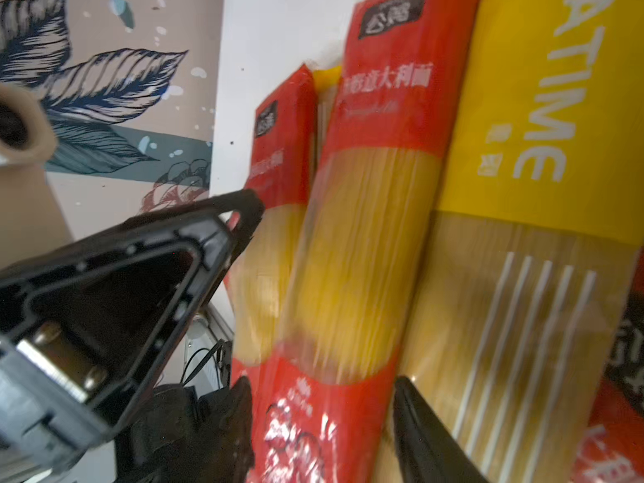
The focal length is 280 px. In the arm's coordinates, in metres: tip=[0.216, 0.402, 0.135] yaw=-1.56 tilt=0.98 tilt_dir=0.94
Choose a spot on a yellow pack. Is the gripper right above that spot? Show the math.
Yellow pack: at (566, 127)
Where the gripper would land: (405, 352)
Error right in the picture ≈ 0.057 m
Error up in the picture ≈ 0.085 m
Picture right, in the arm's axes = (cos(yaw), sin(yaw)) = (cos(-1.56), sin(-1.56)) = (0.011, -1.000)
Picture up, in the arm's axes = (-sin(yaw), cos(yaw)) = (1.000, 0.011)
Move = error right · picture right + error up · picture up = 0.057 · (0.011, -1.000) + 0.085 · (1.000, 0.011) = (0.086, -0.056) m
New position = tip + move = (0.216, 0.402) + (0.086, -0.056) = (0.302, 0.346) m
Distance to move = √(0.086² + (-0.056)²) = 0.103 m
Lined up (within 0.02 m)? 0.103 ≥ 0.02, so no
